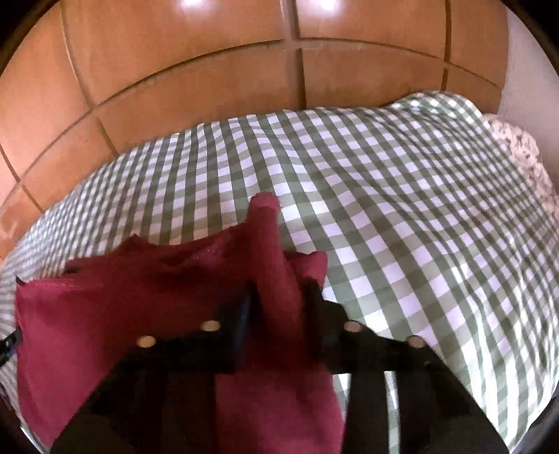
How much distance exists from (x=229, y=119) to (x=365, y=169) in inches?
8.62

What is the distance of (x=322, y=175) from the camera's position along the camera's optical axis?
0.738ft

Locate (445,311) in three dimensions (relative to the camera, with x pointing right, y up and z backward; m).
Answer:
(0.122, -0.056, -0.113)

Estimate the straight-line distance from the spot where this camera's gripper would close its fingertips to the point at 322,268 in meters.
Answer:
0.034

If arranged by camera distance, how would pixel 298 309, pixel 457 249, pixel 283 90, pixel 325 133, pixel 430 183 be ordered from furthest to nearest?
pixel 283 90, pixel 325 133, pixel 430 183, pixel 457 249, pixel 298 309

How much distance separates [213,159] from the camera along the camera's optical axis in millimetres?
262

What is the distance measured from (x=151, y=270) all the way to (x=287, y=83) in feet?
1.212

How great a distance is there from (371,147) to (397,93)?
26.8cm

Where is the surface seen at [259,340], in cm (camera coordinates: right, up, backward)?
(-1.0, -5.3, -9.8)

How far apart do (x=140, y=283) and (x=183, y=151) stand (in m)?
0.232

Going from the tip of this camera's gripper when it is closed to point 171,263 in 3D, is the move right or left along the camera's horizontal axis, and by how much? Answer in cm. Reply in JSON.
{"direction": "left", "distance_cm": 8.6}

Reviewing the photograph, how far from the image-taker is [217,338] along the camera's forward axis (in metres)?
0.069

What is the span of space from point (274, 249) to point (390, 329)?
0.316 ft

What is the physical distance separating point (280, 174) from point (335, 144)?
0.096 m

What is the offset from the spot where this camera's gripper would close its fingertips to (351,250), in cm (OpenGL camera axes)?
(5.8, 2.4, -3.6)

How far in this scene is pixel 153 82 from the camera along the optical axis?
25.4 centimetres

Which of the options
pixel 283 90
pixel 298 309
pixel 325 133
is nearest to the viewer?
pixel 298 309

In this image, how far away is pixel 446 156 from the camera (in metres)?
0.241

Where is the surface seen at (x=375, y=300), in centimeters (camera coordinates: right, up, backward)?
(6.8, -4.7, -13.6)

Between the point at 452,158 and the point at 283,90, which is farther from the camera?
the point at 283,90

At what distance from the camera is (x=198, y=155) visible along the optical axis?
27.6 centimetres

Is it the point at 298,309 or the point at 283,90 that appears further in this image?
the point at 283,90

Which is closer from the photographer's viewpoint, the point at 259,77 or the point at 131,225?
the point at 131,225

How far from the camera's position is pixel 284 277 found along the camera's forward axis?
11.2cm

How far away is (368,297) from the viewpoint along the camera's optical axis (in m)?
0.139

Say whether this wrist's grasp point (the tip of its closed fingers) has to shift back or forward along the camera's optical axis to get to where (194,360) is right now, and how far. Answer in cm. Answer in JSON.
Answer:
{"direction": "back", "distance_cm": 7.0}

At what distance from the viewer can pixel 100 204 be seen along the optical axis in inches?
10.12
